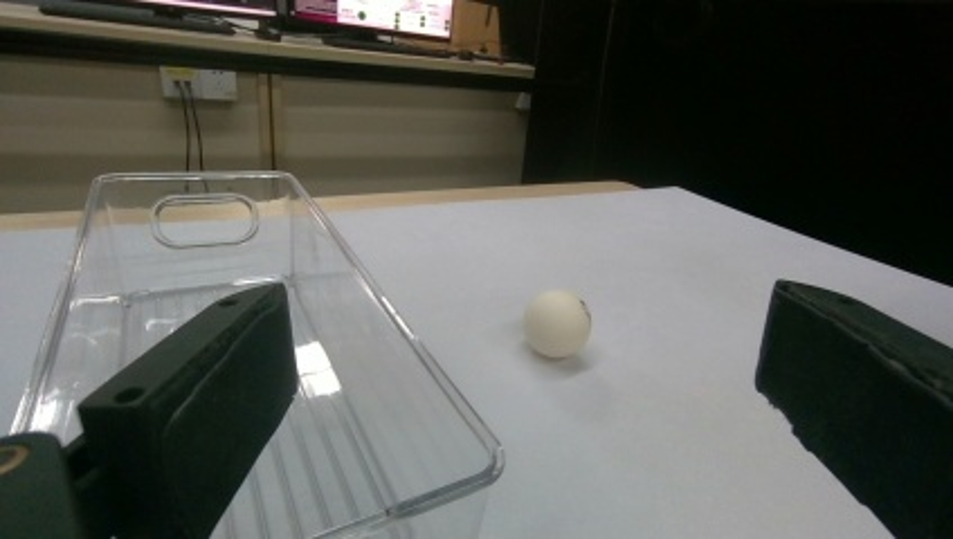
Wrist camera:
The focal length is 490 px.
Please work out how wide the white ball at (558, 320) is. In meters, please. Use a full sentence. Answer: For the white ball at (558, 320), the width is 0.04m.
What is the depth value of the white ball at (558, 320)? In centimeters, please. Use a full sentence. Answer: The z-distance from the camera to the white ball at (558, 320) is 27cm.
